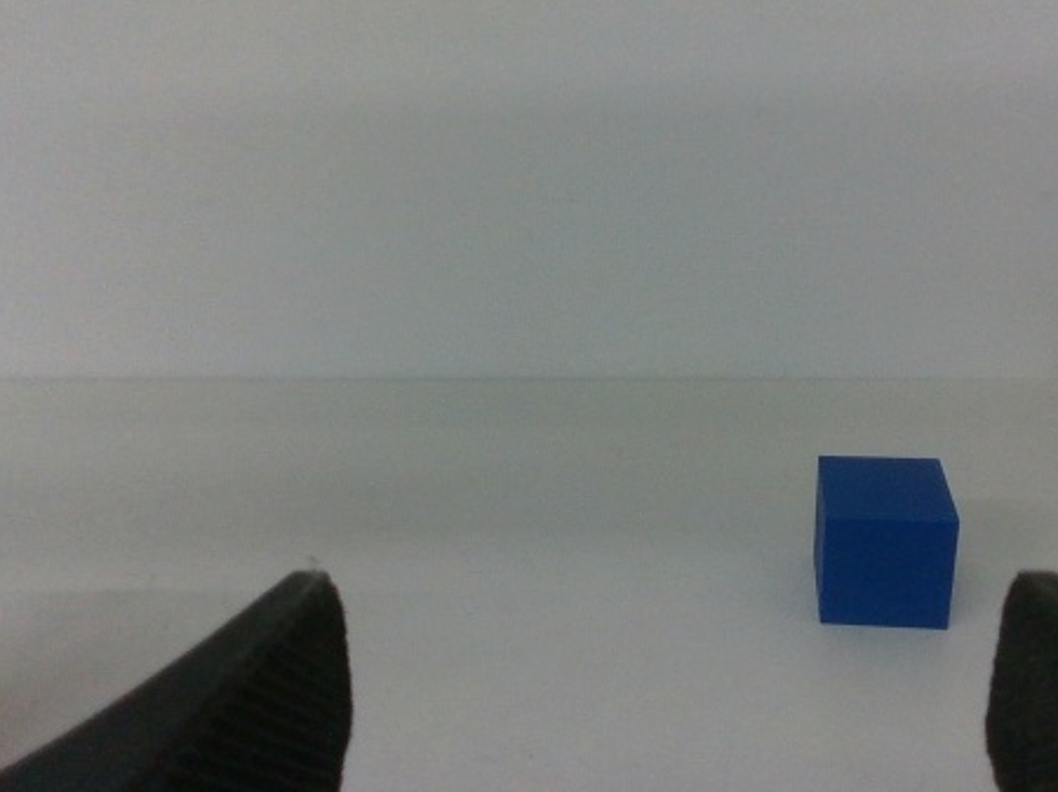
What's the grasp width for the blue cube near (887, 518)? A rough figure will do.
Best guess: 52 mm.
